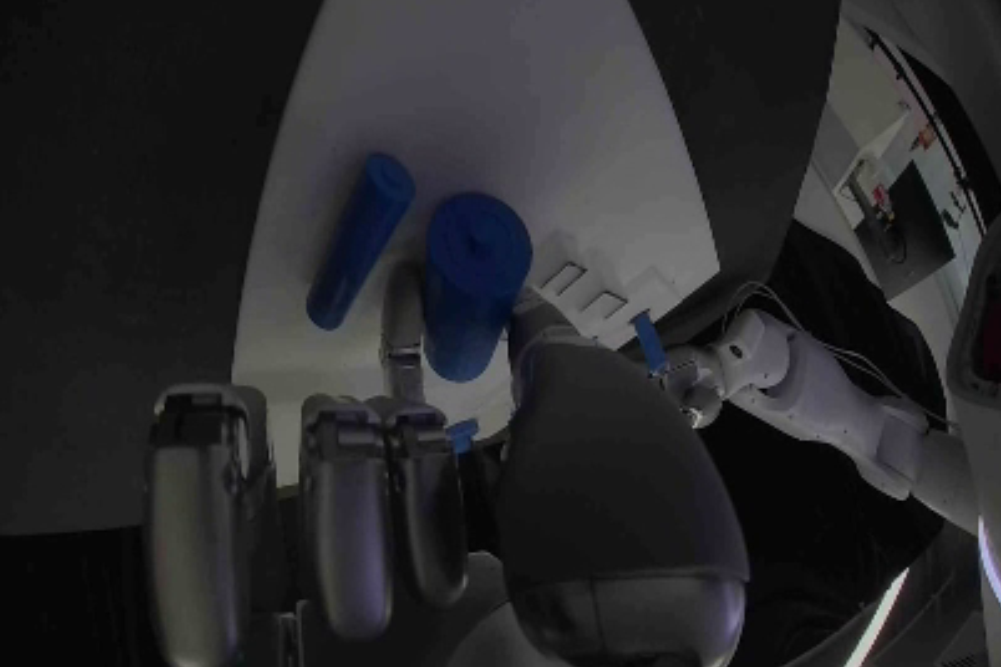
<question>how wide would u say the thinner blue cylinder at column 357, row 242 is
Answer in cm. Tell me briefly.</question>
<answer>Probably around 1.3 cm.</answer>
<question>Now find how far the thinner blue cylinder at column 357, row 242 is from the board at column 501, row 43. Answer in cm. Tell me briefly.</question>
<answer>5.3 cm</answer>
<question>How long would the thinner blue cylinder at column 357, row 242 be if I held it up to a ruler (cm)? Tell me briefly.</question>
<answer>Best guess, 5.0 cm.</answer>
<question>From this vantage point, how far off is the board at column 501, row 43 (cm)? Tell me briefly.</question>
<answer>Looks like 6.4 cm.</answer>
